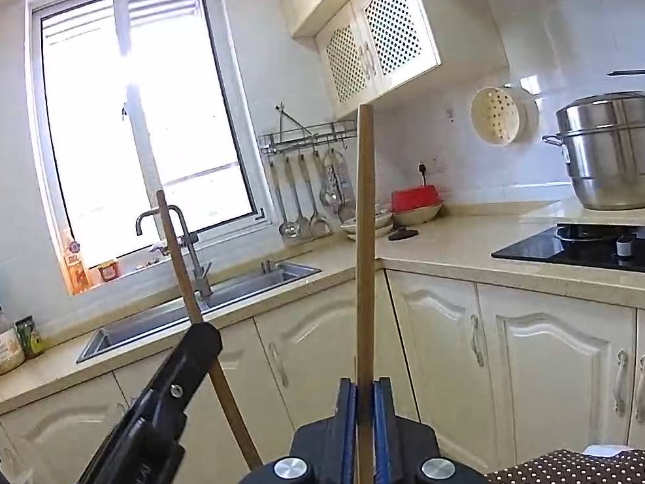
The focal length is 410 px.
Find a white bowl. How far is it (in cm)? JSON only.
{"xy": [421, 214], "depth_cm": 148.7}
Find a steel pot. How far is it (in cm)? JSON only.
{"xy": [617, 140], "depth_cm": 57.1}
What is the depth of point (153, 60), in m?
1.252
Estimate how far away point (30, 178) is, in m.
1.021
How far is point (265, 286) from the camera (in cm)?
113.3
